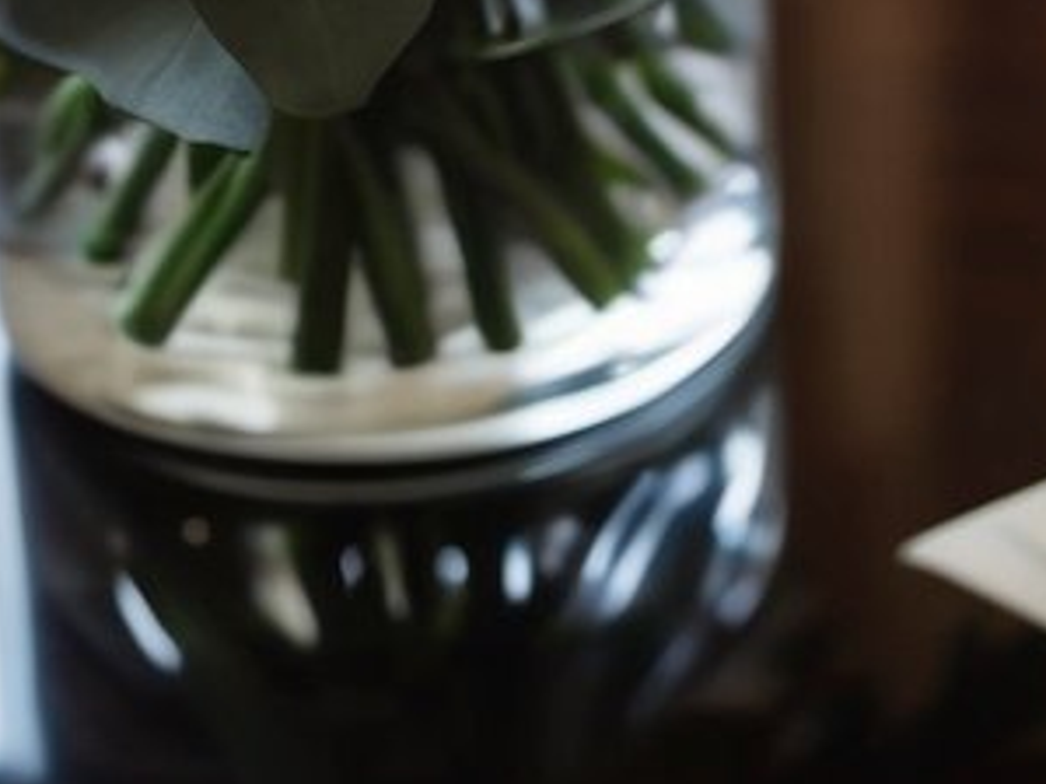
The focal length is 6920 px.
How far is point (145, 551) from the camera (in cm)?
81.1
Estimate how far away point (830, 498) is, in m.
0.829
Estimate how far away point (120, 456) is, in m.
0.826
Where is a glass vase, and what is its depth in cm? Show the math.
Position in the image: (404, 201)
Edges: (1, 288), (767, 124)
Apparent span = sqrt((767 - 1)^2 + (288 - 124)^2) = 783 px
Actual span: about 9.2 cm
Depth = focal length * actual span / apparent span = 6920 * 9.2 / 783 = 81.3 cm
